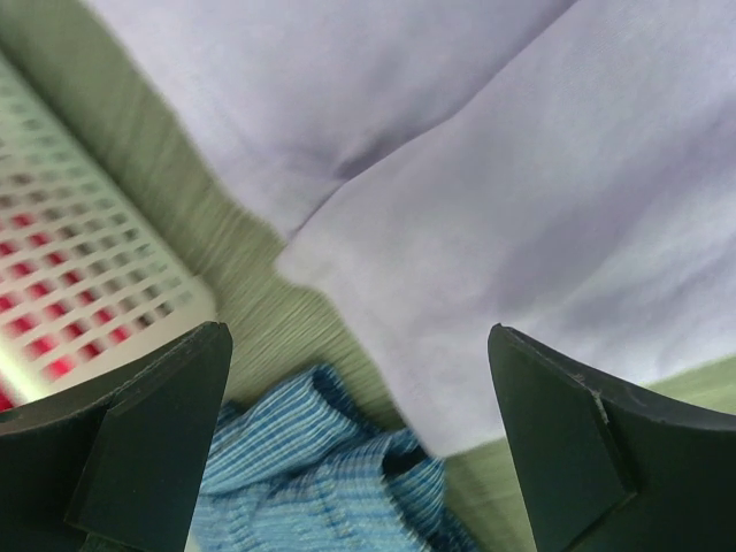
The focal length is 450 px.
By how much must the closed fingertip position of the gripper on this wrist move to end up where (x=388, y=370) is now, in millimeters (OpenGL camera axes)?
(12, -26, -68)

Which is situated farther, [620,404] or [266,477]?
[266,477]

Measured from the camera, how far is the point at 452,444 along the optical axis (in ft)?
0.703

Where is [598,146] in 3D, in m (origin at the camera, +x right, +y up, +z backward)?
(0.068, 0.039, -0.133)

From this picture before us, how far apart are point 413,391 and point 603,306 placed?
0.096 meters

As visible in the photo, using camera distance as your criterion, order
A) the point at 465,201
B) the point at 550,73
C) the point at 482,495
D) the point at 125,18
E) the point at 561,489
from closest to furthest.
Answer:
the point at 561,489 → the point at 550,73 → the point at 465,201 → the point at 125,18 → the point at 482,495

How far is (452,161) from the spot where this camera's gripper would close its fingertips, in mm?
68

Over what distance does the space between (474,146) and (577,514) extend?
110 mm

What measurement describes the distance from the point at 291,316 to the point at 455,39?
0.150m

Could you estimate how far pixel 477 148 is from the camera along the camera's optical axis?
151 millimetres

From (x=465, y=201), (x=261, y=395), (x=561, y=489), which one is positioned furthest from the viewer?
(x=261, y=395)

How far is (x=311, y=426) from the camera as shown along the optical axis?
0.235 meters

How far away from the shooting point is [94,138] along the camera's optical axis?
0.245m

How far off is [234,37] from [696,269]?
0.182 meters

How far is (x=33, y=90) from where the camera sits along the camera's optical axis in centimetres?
25.1

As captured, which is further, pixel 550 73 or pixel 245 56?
pixel 245 56

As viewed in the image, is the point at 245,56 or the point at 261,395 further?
the point at 261,395

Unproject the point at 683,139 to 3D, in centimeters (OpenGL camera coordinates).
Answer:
(8.6, 3.8, -12.2)

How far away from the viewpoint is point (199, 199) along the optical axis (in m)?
0.228

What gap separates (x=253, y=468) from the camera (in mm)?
266

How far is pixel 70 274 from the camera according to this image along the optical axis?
0.192 m

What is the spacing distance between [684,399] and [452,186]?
10.9 cm

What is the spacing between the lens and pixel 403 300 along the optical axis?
7.63 inches

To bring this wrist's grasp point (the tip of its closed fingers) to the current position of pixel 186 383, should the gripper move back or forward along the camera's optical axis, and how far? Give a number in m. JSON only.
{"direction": "back", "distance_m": 0.036}

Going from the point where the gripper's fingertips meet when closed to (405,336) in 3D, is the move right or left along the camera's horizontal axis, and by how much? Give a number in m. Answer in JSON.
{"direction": "right", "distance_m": 0.020}

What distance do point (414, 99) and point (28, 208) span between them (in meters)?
0.174

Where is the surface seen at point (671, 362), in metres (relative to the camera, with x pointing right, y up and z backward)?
(0.102, -0.028, -0.151)
